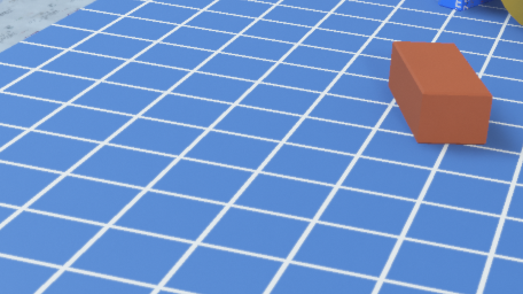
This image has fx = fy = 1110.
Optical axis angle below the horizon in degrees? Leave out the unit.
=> 23
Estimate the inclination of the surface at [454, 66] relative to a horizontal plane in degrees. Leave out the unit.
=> 0
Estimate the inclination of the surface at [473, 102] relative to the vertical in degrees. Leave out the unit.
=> 0
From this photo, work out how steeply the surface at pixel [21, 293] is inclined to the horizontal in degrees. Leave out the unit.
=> 0
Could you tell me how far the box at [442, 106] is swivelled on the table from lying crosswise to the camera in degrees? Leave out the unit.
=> 86
